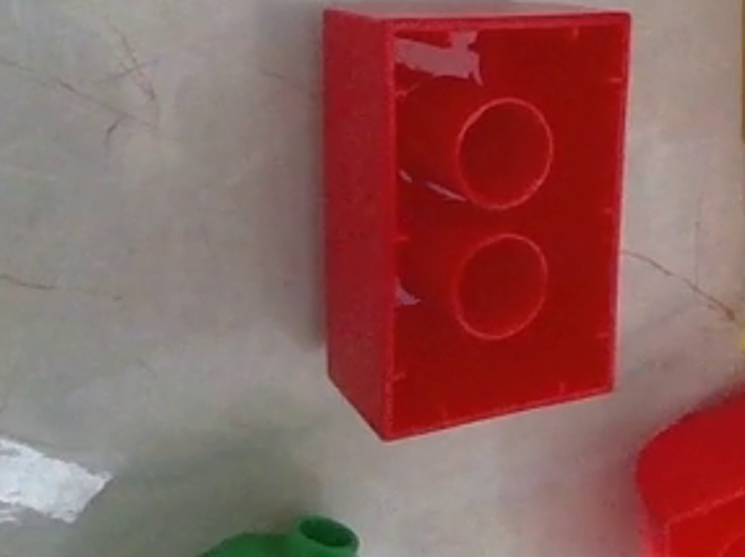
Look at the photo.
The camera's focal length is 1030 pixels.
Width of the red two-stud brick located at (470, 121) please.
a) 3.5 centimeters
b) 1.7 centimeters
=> a) 3.5 centimeters
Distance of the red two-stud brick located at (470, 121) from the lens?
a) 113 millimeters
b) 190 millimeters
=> a) 113 millimeters
